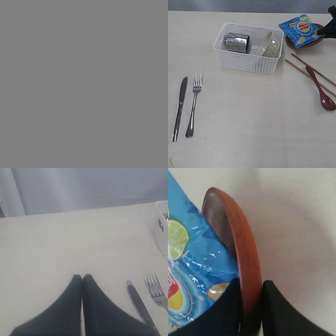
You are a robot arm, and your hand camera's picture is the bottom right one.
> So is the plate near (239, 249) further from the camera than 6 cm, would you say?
Yep.
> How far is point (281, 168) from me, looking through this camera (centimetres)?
It's 13.9 cm away.
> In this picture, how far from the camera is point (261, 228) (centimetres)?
16.2 cm from the camera.
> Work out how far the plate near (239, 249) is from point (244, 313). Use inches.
I'd say 1.2 in.
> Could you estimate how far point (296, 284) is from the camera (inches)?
Maybe 5.7 in.
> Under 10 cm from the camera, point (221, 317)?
Yep.
